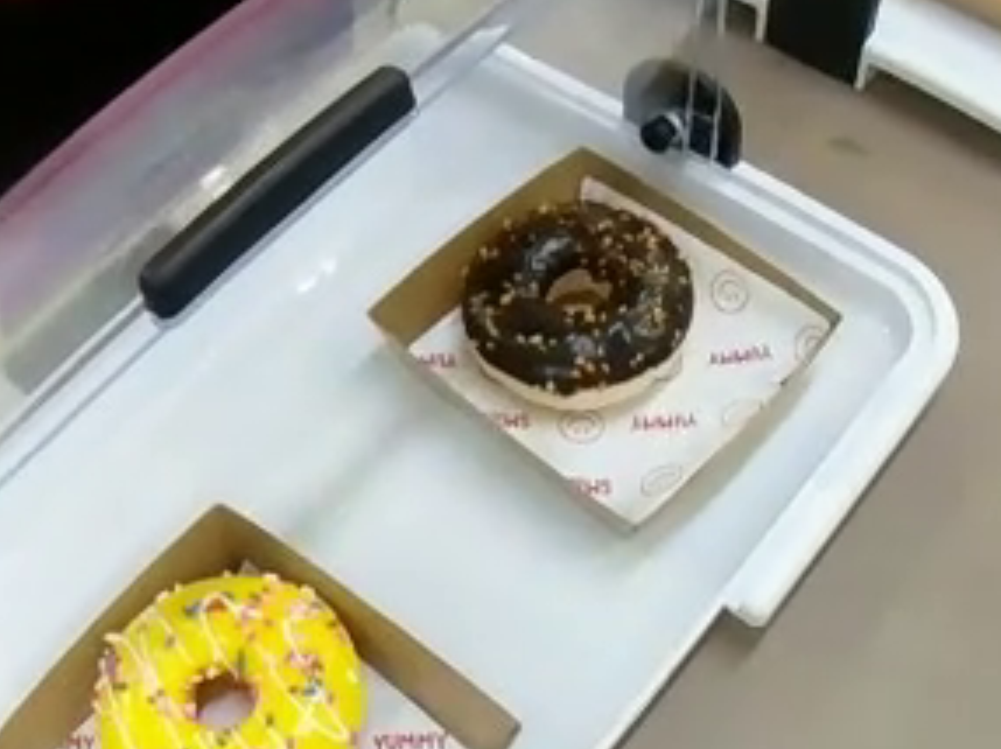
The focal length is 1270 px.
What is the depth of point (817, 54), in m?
0.593
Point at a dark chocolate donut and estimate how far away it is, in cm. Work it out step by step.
Location: (579, 288)
Opposite edges: (463, 299), (691, 299)
Size in the image = 691 − 463 = 228 px
Real size ≈ 9.0 cm
Distance from the camera = focal length × real size / size in the image = 1270 × 9.0 / 228 = 50.1 cm
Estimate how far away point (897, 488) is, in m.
0.489
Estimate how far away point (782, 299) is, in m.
0.503
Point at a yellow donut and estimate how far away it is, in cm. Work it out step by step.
Location: (253, 631)
Opposite edges: (98, 738), (363, 672)
Size in the image = √((363 − 98)² + (738 − 672)²) = 273 px
Real size ≈ 9.4 cm
Distance from the camera = focal length × real size / size in the image = 1270 × 9.4 / 273 = 43.7 cm
